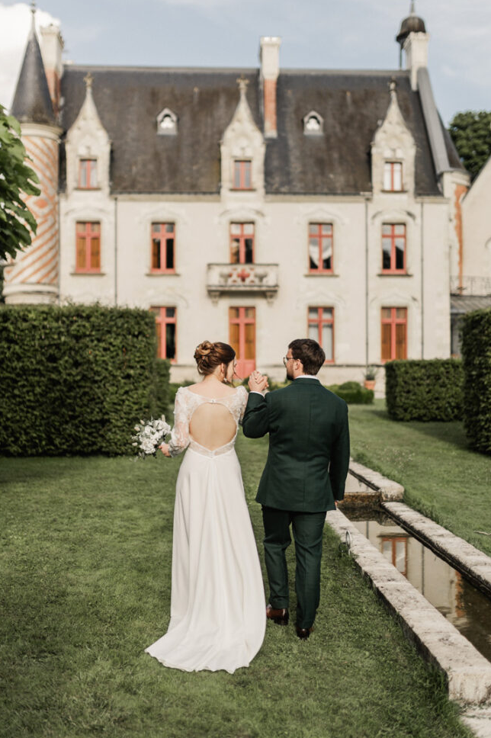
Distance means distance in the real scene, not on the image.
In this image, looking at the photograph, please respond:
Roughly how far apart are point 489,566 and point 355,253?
26.2 meters

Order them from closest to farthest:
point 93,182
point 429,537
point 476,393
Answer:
point 429,537
point 476,393
point 93,182

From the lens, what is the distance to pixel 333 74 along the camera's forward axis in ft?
112

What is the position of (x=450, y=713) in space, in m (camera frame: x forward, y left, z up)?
(3.43, -0.99, -1.66)

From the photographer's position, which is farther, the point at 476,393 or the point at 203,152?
the point at 203,152

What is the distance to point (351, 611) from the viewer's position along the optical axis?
16.0ft

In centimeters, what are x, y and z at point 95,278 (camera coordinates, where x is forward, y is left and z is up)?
(3049, 644, 388)

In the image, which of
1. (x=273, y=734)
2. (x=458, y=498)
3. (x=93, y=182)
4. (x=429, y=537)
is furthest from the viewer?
(x=93, y=182)

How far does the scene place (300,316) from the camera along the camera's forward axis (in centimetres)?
3081

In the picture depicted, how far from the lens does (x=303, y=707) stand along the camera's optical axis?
351cm

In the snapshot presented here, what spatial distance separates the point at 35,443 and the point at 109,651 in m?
8.69

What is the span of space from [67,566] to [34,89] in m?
29.0

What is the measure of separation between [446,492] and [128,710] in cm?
652

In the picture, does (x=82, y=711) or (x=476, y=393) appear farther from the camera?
(x=476, y=393)

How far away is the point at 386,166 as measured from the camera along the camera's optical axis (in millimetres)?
31154

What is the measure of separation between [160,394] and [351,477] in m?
6.74

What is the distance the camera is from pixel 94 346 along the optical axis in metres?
12.3

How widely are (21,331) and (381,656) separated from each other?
9634mm

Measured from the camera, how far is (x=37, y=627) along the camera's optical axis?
4.53 m

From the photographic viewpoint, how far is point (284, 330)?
30705 millimetres

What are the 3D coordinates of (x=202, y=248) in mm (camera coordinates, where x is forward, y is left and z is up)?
(30700, 1862, 5183)

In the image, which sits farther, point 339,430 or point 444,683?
point 339,430

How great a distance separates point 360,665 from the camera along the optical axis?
4.03 metres
